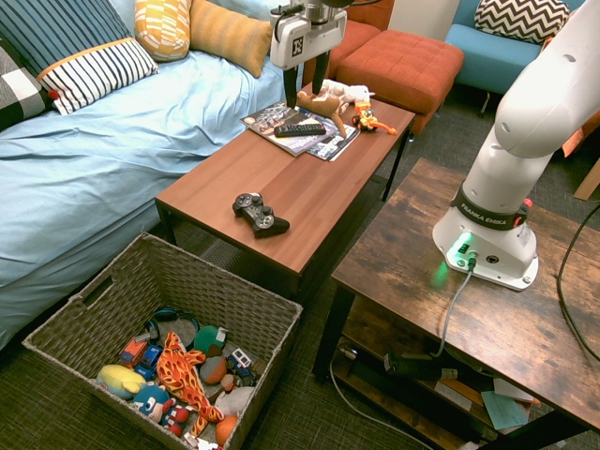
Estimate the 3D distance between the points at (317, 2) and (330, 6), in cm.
9.9
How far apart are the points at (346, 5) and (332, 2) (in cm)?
2.1
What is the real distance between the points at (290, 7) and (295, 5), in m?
0.021
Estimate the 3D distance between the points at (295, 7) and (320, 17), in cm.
4.6
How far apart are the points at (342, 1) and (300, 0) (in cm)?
13.7
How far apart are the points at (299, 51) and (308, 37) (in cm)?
3.4
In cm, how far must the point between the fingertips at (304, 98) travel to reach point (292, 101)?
5.1
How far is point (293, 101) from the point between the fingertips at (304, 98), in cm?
5.3
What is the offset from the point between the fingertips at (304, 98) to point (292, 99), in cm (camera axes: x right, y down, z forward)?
-2.6, 1.7, -4.4
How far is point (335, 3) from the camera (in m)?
0.531
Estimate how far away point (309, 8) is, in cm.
63.2
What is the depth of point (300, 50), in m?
0.673
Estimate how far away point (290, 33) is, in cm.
62.8
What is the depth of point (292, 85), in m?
0.727
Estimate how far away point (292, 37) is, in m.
0.637
